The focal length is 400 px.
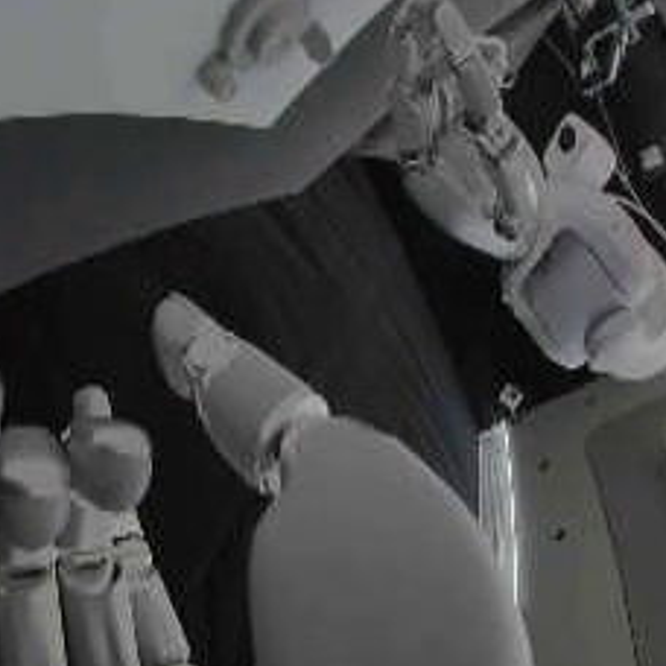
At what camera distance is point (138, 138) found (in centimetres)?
24.0

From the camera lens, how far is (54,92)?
0.462 ft

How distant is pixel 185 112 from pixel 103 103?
81mm

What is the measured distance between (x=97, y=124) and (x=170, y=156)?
0.107 m

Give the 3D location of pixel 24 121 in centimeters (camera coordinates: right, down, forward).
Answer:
(-13.3, -9.0, 14.2)

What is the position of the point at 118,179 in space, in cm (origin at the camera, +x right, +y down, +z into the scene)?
(-14.8, -9.8, 25.9)

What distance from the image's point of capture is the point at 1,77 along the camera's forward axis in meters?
0.109

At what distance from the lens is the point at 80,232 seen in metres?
0.268

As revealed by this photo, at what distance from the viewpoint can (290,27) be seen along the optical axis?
0.733 ft

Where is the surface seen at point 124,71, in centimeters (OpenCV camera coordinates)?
(-9.4, -11.2, 17.1)

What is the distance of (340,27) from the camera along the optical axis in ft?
1.030

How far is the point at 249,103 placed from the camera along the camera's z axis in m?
0.318

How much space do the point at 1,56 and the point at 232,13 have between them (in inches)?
5.01

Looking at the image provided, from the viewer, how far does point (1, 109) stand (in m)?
0.120

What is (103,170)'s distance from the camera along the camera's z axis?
0.767ft

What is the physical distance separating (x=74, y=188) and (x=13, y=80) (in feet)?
0.370
